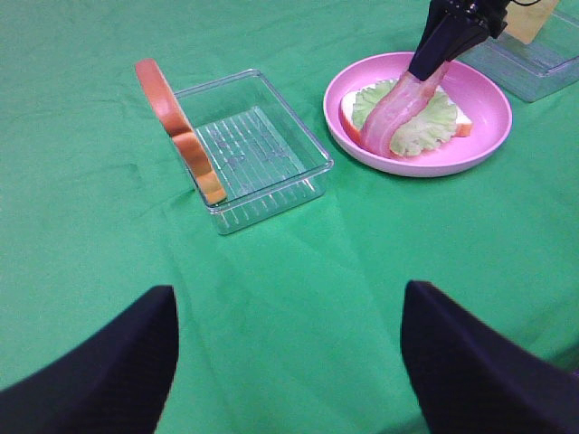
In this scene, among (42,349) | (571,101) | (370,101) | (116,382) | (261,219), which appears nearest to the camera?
(116,382)

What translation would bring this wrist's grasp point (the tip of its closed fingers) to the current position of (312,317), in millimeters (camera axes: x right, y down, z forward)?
(21, 72, 263)

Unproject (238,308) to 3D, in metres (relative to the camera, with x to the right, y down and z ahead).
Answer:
(-0.043, 0.098, 0.392)

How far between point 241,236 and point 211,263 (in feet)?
0.132

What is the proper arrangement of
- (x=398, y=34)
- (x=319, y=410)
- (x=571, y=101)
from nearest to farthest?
(x=319, y=410) → (x=571, y=101) → (x=398, y=34)

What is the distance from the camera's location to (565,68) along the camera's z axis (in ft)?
1.751

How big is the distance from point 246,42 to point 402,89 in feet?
1.031

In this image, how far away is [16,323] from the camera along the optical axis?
392 millimetres

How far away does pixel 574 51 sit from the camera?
0.623 m

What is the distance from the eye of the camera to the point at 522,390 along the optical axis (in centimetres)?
7.0

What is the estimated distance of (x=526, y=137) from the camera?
0.518m

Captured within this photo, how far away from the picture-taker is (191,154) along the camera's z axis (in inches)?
16.28

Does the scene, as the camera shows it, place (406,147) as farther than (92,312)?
Yes

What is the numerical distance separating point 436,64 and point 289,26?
34.6cm

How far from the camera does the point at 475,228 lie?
0.438 meters

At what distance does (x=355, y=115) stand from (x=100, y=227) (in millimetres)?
300

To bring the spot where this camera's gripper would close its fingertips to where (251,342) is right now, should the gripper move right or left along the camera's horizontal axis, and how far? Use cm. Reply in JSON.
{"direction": "left", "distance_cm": 3.0}

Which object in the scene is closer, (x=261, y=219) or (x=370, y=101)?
(x=261, y=219)

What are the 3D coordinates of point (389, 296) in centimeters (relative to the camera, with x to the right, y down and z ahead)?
(9.0, 8.7, 39.4)

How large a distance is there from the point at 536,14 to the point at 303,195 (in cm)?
44.2

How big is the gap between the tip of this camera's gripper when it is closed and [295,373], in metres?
0.256

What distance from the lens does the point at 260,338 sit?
37.3cm

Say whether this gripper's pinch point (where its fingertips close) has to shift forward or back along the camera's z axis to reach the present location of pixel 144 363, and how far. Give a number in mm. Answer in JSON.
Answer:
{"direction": "back", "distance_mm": 26}

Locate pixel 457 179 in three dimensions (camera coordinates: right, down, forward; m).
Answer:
(0.182, -0.019, 0.480)

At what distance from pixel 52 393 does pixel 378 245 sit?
14.95 inches

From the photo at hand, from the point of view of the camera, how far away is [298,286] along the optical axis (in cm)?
40.4

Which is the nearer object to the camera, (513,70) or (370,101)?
(370,101)
